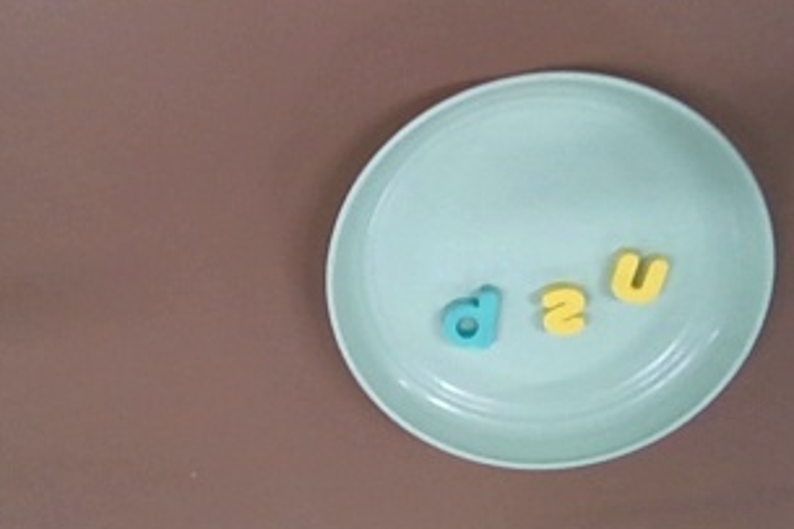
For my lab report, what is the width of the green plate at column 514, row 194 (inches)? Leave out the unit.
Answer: 7.7
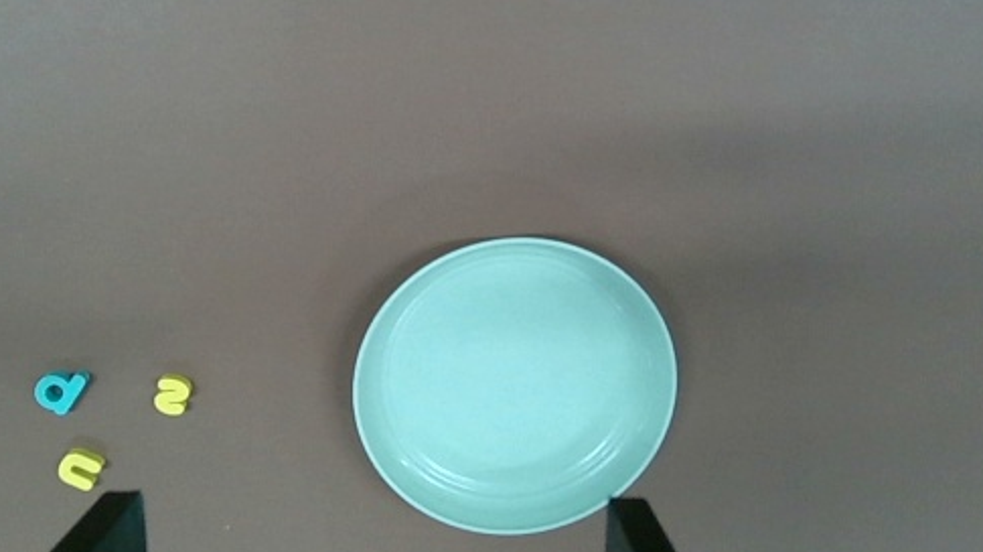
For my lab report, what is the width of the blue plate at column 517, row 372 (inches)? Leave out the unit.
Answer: 7.7
